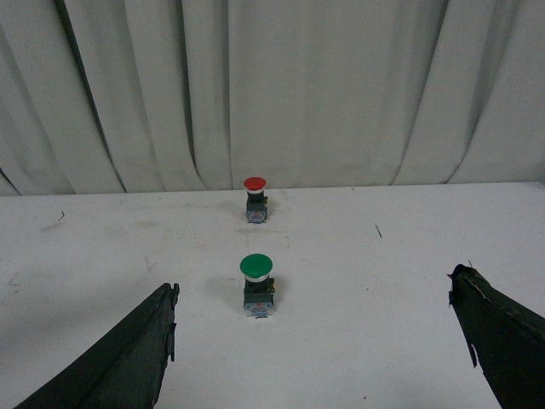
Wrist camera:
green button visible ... Yes.
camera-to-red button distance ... 58.4 cm.
